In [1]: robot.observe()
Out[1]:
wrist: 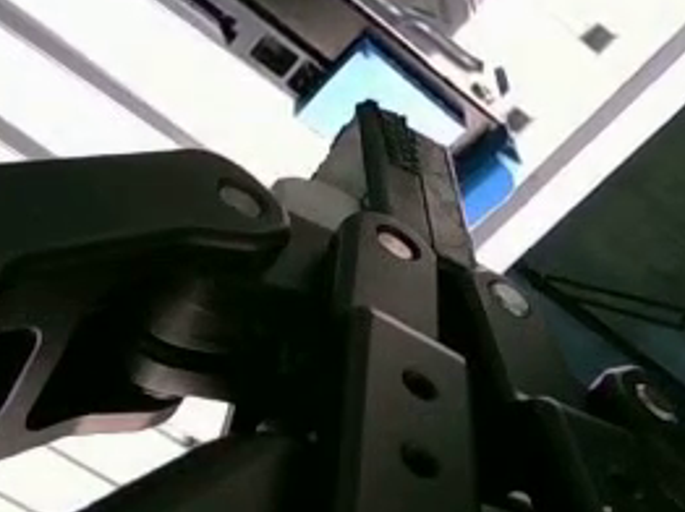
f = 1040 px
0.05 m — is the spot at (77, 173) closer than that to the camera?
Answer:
no
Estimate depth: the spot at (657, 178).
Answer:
1.298 m
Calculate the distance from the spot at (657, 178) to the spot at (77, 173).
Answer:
1.269 m
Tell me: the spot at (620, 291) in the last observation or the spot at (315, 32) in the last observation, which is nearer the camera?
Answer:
the spot at (315, 32) in the last observation
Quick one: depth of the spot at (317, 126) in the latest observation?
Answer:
0.195 m
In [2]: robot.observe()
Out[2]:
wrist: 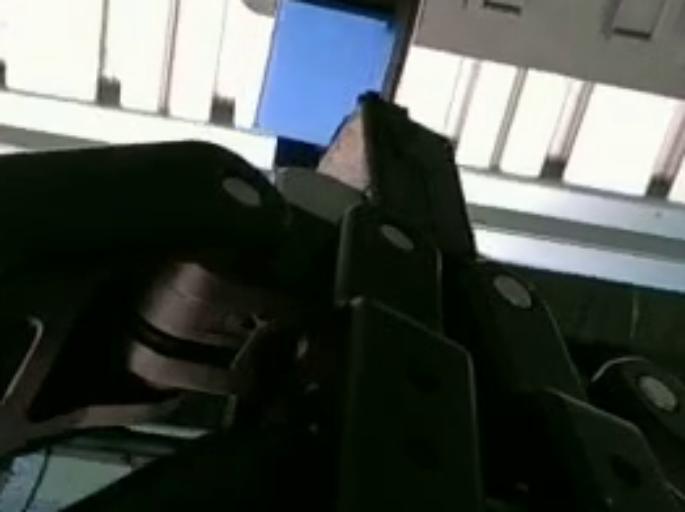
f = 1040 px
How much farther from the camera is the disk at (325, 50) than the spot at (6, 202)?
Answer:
0.087 m
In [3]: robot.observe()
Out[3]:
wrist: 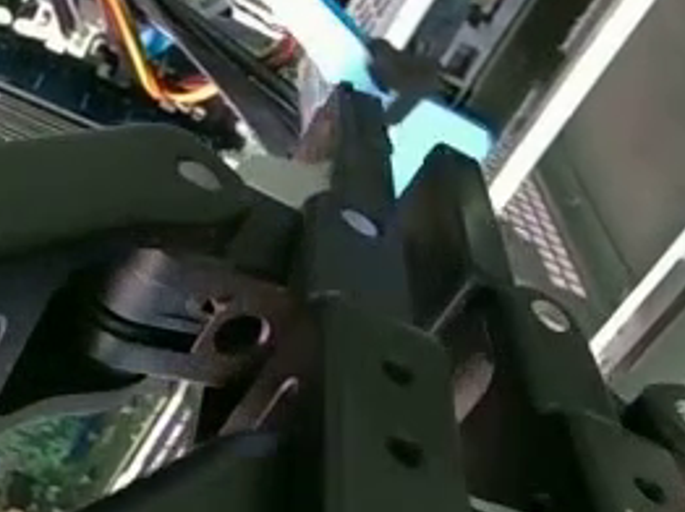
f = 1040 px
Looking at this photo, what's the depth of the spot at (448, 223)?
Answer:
0.140 m
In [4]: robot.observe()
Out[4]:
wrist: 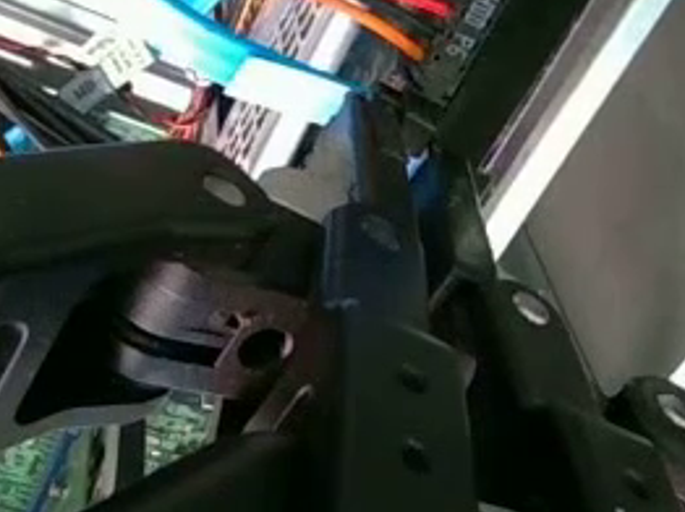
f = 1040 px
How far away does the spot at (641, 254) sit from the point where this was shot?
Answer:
0.240 m
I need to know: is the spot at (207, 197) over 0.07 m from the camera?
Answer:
yes
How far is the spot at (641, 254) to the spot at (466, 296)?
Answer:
0.126 m
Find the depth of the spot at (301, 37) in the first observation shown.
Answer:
0.189 m
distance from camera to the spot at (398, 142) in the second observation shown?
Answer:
0.153 m
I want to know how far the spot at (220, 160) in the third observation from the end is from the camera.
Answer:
0.116 m
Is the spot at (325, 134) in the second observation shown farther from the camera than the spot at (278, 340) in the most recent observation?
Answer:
yes
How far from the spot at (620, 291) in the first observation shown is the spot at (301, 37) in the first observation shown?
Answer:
1.251 m
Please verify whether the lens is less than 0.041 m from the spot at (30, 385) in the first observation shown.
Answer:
no
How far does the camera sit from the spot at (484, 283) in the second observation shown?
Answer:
0.125 m
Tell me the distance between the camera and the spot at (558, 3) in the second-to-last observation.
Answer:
0.218 m
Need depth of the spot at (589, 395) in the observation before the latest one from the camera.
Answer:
0.113 m
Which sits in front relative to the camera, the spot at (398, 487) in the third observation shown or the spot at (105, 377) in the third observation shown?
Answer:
the spot at (398, 487) in the third observation shown
